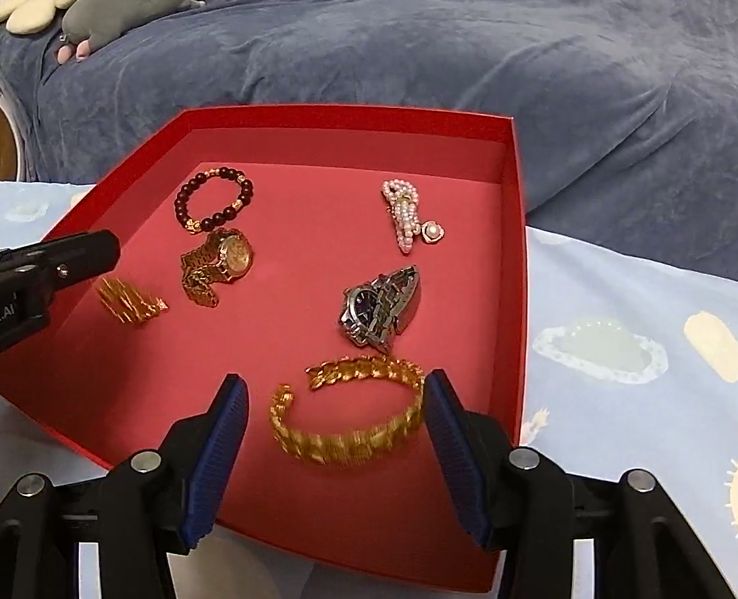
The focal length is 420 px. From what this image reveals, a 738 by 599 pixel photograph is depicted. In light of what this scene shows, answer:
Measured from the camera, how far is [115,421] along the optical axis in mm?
159

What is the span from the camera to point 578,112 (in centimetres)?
50.6

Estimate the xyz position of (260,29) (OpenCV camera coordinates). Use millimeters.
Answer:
(-196, -507, 642)

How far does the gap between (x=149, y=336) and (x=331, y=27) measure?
613 mm

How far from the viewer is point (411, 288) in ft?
0.623

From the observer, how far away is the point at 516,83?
514mm

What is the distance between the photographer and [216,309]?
20.4 cm

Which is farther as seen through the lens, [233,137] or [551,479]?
[233,137]

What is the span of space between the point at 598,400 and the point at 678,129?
575 millimetres

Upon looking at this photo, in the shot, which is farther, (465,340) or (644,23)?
(644,23)

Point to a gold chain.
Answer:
(131, 299)

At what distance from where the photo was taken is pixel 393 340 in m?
0.182

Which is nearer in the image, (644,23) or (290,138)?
(290,138)

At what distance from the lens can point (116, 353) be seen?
185 millimetres

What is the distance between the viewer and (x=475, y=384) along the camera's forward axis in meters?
0.167

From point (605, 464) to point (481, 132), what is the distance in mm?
196

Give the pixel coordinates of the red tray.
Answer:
(519, 266)

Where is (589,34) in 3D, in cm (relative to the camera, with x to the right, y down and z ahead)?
(39.1, -44.0, 53.1)

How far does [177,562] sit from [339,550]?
6.1 centimetres
